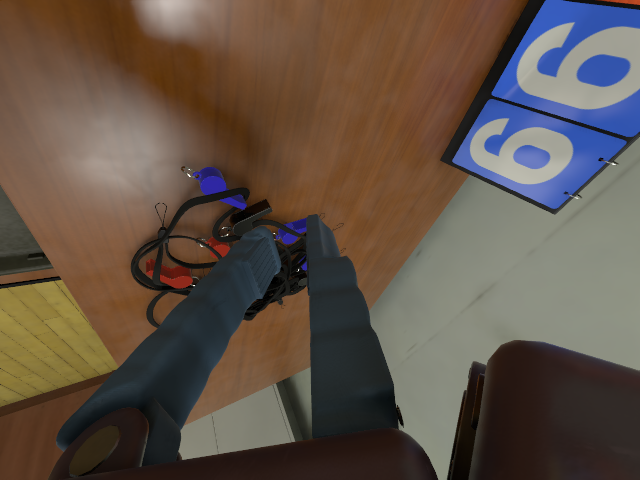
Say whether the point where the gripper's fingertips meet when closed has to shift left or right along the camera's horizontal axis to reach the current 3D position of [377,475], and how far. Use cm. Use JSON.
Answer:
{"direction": "right", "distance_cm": 1.9}

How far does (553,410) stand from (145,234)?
0.277 metres

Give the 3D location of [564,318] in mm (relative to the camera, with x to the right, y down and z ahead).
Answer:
(435, 140, 415)

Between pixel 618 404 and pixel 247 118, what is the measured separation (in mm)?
230

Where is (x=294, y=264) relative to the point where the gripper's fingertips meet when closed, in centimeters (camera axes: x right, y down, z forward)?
(-3.0, 4.1, 16.0)

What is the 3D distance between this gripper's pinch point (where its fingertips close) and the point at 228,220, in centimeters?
11.2

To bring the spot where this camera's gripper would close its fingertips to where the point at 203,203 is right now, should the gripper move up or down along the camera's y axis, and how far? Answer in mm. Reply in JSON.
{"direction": "up", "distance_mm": 29}

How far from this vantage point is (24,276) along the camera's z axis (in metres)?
0.308

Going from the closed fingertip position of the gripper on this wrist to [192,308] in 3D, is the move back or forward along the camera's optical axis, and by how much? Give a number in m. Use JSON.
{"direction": "back", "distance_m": 0.086}

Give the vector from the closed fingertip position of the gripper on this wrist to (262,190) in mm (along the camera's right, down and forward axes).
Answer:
(-53, -49, 56)

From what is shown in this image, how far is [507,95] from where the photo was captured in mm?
276

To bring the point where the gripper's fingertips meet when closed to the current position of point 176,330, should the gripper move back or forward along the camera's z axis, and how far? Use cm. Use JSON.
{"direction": "back", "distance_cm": 9.6}

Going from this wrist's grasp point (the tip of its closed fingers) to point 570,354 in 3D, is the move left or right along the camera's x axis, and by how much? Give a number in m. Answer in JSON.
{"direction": "right", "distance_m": 0.057}

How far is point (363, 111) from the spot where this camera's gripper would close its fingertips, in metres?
0.148

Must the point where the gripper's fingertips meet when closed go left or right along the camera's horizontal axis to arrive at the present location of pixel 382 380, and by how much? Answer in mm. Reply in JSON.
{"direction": "right", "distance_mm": 25}

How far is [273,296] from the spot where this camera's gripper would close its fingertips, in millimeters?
189

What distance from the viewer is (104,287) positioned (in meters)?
0.240

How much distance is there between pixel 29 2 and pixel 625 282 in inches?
26.36

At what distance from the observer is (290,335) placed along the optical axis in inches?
22.05

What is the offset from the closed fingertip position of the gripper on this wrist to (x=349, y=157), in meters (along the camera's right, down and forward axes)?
(0.043, -0.093, 0.080)
